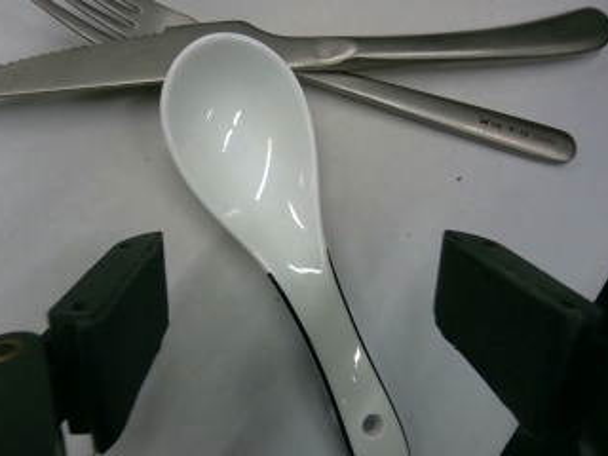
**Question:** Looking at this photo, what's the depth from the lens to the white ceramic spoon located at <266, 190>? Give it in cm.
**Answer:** Approx. 12.1cm.

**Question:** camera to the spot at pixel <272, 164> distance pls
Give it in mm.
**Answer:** Approx. 122mm.

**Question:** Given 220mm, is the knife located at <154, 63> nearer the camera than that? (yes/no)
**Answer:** Yes.

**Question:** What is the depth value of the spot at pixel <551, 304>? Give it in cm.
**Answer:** Approx. 7.1cm.

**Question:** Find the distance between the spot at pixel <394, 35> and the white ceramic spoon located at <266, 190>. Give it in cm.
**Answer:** Approx. 7.9cm.

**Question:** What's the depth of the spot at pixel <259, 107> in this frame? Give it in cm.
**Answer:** Approx. 12.0cm.

